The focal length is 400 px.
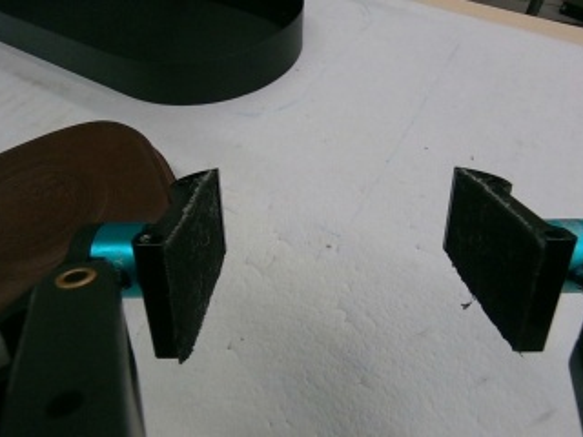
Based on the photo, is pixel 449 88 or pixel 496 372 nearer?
pixel 496 372

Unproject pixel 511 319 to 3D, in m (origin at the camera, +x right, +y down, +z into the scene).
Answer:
(0.046, 0.021, 0.082)

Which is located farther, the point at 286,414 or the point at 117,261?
the point at 286,414

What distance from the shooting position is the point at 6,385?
60 millimetres

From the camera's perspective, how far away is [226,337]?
0.523ft

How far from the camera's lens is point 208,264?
9.8cm

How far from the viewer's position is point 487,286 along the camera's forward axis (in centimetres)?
9.1

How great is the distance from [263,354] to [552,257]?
0.112m

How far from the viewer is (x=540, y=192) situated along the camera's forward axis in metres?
0.202

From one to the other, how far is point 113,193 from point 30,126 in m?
0.118

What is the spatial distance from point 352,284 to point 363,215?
3.9 cm

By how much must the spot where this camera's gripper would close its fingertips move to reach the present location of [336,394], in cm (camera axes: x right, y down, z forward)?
(0.4, 5.8, 3.3)

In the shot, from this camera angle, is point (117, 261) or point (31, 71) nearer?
point (117, 261)

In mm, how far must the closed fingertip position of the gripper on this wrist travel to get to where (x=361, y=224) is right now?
83

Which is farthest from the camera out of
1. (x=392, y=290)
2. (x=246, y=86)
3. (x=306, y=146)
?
(x=246, y=86)

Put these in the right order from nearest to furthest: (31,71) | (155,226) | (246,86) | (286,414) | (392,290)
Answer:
(155,226)
(286,414)
(392,290)
(246,86)
(31,71)

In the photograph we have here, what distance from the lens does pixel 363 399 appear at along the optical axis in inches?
5.66

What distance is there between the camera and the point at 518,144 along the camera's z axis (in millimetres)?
225

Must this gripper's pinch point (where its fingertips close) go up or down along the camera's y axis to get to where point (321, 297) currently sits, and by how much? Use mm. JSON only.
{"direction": "down", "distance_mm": 27}

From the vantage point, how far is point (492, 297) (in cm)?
8.8

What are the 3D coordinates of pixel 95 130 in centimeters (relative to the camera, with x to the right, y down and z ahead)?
(-9.5, -4.3, 19.5)

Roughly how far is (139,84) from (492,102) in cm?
22.3

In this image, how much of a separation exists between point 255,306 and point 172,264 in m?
0.096

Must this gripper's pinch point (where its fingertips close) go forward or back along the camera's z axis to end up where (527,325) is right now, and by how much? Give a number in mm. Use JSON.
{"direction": "back", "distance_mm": 35}

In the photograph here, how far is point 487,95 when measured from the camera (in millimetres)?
254

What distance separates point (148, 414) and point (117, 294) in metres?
0.097

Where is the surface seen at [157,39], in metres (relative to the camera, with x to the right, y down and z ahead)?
(-0.102, -0.137, 0.303)
